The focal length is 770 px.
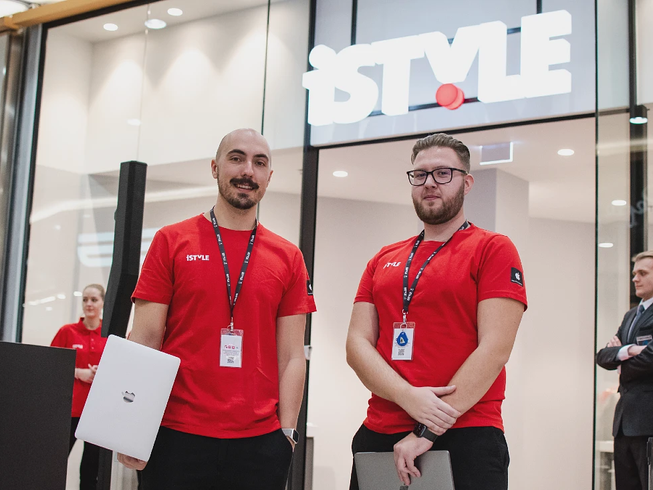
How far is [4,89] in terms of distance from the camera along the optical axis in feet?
22.1

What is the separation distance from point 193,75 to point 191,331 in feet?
13.0

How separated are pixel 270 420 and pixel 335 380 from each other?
579 cm

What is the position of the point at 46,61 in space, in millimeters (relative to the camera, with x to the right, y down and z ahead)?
(-2445, -1605, 6732)

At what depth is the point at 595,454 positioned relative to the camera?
3968 millimetres

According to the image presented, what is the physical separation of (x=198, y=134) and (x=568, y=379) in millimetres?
5046

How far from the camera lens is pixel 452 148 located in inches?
89.6

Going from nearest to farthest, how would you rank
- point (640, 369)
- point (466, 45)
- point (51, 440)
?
point (51, 440) → point (640, 369) → point (466, 45)

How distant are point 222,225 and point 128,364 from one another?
55cm

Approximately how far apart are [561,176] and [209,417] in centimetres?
586

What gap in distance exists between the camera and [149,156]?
585cm

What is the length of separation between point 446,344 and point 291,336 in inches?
20.5

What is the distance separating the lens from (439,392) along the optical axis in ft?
6.68

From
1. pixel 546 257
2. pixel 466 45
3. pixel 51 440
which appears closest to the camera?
pixel 51 440

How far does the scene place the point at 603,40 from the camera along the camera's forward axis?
4.32 metres

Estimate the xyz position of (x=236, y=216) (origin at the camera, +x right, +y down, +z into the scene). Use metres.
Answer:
(-0.28, -0.09, 2.41)

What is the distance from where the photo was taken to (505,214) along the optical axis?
6946 mm

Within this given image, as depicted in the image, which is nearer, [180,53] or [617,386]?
[617,386]

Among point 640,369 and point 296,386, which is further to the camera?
point 640,369

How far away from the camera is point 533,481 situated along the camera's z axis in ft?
27.2

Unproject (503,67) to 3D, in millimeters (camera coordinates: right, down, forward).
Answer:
(1152, -1156, 5009)

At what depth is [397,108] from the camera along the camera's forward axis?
535 cm

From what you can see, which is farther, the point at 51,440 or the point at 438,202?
the point at 438,202
